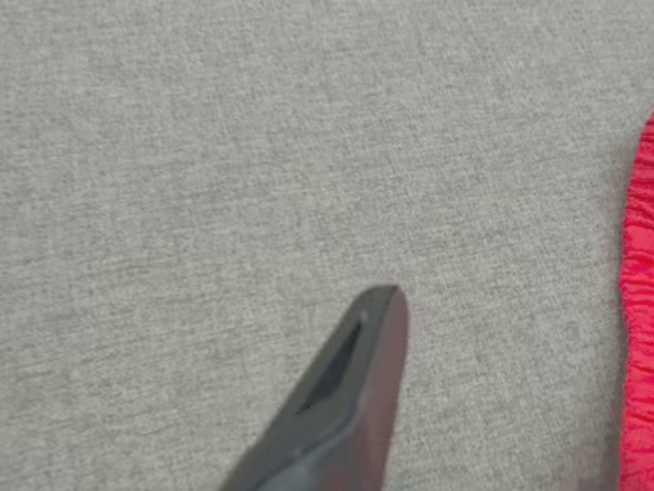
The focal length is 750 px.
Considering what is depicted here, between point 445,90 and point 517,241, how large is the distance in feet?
0.18

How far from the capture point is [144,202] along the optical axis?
0.21 metres

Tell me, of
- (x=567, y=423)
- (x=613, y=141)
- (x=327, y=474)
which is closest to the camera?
(x=327, y=474)

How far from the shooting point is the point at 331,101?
0.22 m

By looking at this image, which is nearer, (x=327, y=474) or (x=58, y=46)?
(x=327, y=474)

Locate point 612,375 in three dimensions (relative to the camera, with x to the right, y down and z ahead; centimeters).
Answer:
(7.1, 3.4, 18.2)

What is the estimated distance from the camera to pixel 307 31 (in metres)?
0.24

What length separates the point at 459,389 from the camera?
0.18 metres

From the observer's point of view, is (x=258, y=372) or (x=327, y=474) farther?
(x=258, y=372)

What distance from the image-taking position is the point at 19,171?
21.2 centimetres

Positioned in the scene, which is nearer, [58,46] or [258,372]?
[258,372]

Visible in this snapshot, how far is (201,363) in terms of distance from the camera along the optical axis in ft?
0.61

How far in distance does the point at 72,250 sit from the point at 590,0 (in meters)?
0.18

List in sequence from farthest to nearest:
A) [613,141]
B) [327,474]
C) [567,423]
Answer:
[613,141]
[567,423]
[327,474]

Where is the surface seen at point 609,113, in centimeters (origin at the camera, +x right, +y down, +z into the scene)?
(8.6, -4.2, 22.2)

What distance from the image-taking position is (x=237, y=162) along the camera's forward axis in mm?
213

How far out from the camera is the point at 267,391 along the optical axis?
183mm

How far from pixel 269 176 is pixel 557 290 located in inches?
3.21

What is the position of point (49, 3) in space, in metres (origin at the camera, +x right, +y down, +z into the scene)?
(-0.075, -0.068, 0.242)

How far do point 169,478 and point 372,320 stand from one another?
0.300 feet

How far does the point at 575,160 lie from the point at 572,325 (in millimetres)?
53

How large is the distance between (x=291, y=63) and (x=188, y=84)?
0.093 ft

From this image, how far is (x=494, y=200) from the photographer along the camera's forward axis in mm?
206
